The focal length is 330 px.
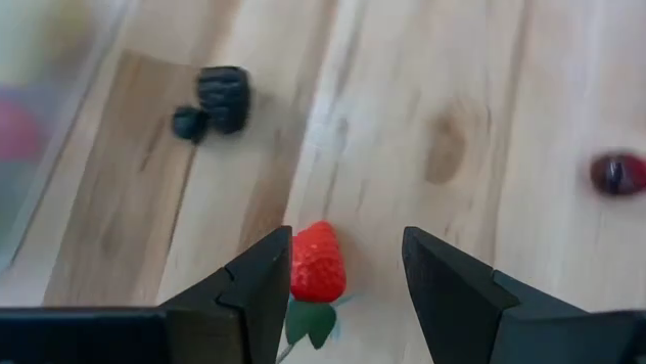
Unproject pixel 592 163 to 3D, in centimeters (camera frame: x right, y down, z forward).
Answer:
(13.0, -0.9, 15.8)

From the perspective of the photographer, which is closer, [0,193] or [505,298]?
[505,298]

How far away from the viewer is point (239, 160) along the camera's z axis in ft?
0.473

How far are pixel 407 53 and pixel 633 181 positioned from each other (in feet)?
0.386

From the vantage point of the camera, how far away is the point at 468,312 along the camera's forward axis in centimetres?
7.0

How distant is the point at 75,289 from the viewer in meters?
0.134

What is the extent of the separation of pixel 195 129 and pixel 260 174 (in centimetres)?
3.2

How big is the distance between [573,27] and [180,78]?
0.192 meters

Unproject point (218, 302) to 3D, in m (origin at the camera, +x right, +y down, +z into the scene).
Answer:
(-0.019, 0.022, 0.060)

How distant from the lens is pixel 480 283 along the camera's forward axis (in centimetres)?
6.9

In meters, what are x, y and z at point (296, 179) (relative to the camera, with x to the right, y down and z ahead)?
(-0.011, -0.001, 0.145)

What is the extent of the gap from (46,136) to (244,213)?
89mm

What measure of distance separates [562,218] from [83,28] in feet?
0.769

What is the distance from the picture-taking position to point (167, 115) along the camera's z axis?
0.472 ft

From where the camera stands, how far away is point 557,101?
0.160 metres

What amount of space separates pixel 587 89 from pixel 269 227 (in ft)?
0.551

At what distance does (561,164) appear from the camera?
15.7 cm

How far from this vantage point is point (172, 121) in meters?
0.135

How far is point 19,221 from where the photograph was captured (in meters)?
0.135

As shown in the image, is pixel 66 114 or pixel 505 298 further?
pixel 66 114

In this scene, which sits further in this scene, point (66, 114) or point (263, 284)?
point (66, 114)
